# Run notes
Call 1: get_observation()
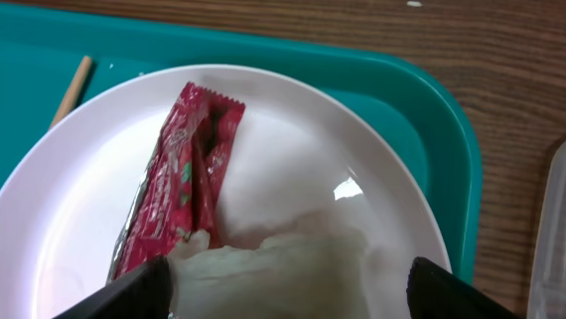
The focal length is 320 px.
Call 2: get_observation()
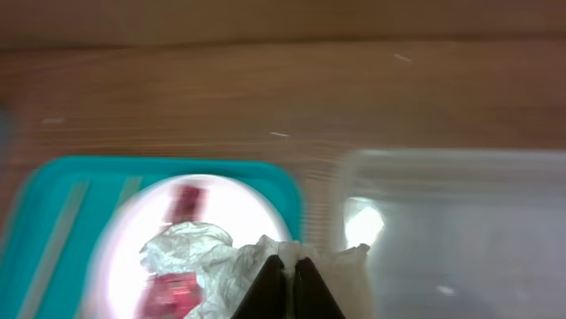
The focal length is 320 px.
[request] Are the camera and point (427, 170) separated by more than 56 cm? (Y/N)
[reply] N
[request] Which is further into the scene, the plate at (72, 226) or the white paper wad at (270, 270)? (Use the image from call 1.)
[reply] The plate is the farther one.
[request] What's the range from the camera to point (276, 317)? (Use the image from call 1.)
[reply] Roughly 11.7 cm.
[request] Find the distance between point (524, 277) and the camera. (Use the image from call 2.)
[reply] That's 27.2 cm.
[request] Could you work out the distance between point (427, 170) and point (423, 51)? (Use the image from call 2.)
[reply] I'd say 14.3 cm.
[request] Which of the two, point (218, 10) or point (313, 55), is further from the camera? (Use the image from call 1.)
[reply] Point (218, 10) is deeper.
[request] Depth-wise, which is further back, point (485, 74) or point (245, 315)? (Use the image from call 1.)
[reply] I'd go with point (485, 74).
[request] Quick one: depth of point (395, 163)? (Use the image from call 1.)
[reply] Looks like 12.1 cm.
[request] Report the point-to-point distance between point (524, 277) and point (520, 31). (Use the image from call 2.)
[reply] Estimated: 26.2 cm.
